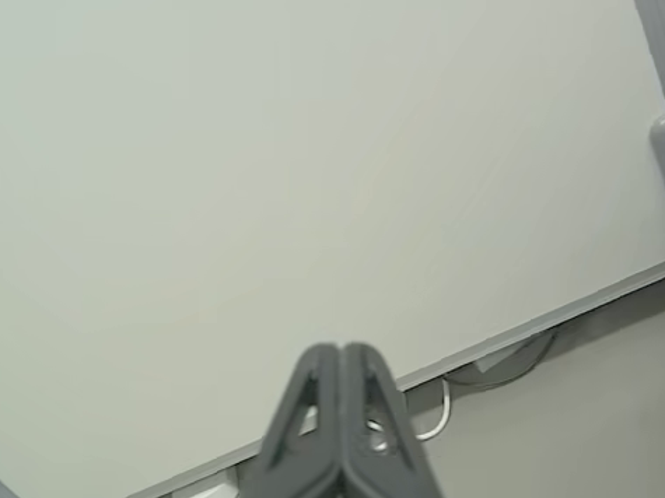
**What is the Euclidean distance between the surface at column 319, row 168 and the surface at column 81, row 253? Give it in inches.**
Around 11.2 in.

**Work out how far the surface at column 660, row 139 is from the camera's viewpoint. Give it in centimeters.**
I'd estimate 70.2 cm.

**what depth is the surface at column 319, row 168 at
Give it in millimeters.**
The depth is 722 mm.

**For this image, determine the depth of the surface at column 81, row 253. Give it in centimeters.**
Roughly 77.0 cm.

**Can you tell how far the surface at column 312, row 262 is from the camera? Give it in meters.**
The depth is 0.771 m.

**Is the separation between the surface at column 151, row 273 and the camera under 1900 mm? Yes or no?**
yes

